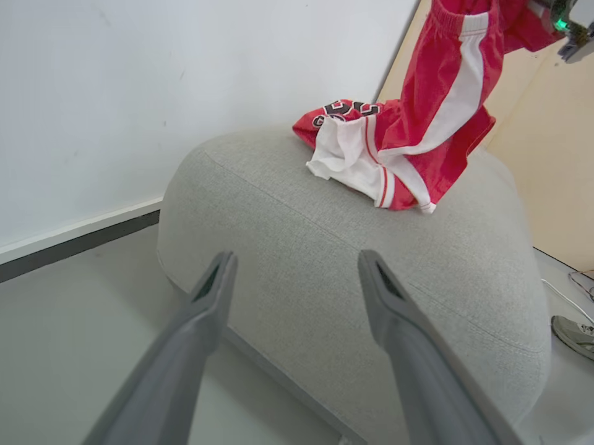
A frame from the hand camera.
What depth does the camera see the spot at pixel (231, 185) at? 39.9 centimetres
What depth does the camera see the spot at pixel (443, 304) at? 32.1 centimetres
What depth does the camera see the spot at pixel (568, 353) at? 87.1 centimetres
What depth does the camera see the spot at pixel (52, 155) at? 47.4 centimetres
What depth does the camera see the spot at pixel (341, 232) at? 35.9 centimetres
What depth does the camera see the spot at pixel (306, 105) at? 107.2 centimetres
